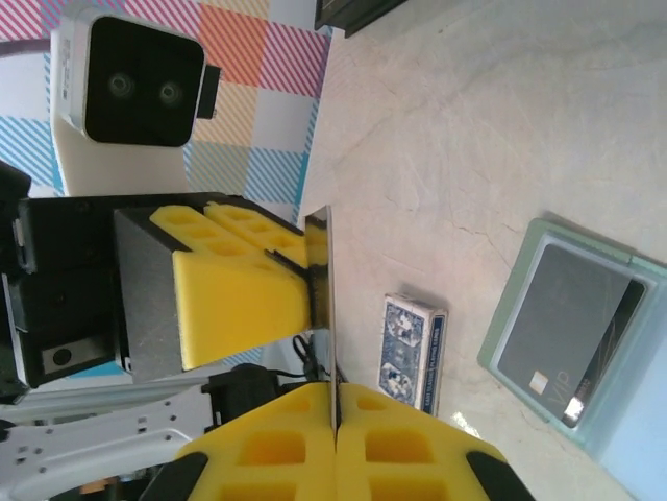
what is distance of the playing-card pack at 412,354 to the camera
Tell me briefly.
I'd say 330 millimeters.

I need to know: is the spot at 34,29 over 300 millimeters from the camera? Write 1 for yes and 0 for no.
1

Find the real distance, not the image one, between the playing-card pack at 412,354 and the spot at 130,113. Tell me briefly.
About 266 millimeters apart.

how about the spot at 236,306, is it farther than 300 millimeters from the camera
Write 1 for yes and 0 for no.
0

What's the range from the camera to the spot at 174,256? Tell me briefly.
Roughly 112 millimeters from the viewpoint.

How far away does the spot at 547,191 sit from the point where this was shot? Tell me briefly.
About 241 millimeters.

